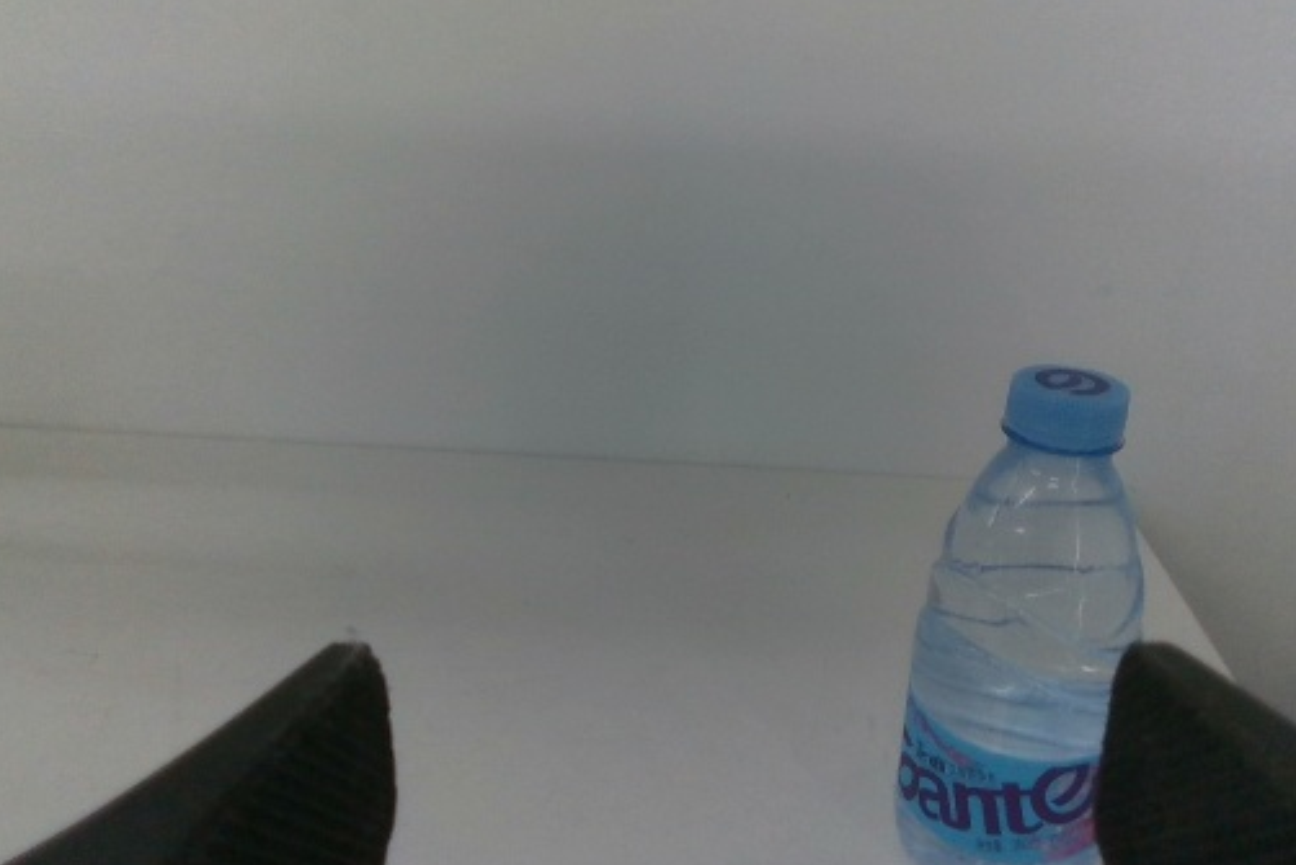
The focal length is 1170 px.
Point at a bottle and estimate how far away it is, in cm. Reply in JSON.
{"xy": [1028, 626], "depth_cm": 32.5}
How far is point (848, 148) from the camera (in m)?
0.582
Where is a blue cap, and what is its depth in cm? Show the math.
Pixel: (1067, 404)
Endpoints: (1009, 400), (1123, 419)
Span in pixels = √((1123 − 1009)² + (419 − 400)²) = 116 px
Physical span ≈ 2.9 cm
Distance = focal length × physical span ÷ span in pixels = 1170 × 2.9 ÷ 116 = 29.2 cm
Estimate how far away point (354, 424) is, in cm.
65.8
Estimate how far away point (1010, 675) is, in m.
0.328
